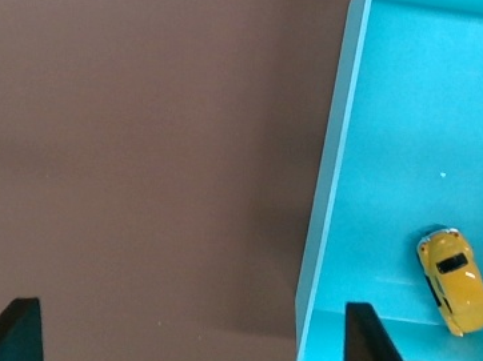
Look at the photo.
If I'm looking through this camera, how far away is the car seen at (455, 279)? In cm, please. Looks like 45.7 centimetres.
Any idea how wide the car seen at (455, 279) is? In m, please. 0.045 metres or so.
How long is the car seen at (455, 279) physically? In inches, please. Around 4.0 inches, longest side.
